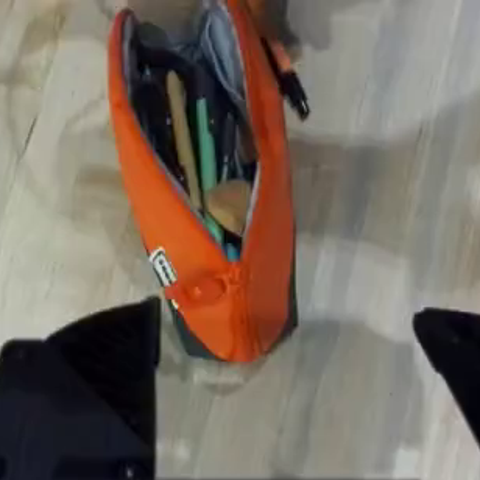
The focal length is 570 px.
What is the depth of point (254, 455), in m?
0.371
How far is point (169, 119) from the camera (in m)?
0.389
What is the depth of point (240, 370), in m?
0.382
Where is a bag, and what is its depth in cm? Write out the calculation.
Position in the image: (222, 270)
Edges: (123, 180), (290, 180)
Apparent span = 290 - 123 = 167 px
Physical span ≈ 9.6 cm
Distance from the camera = focal length · physical span / apparent span = 570 · 9.6 / 167 = 32.8 cm
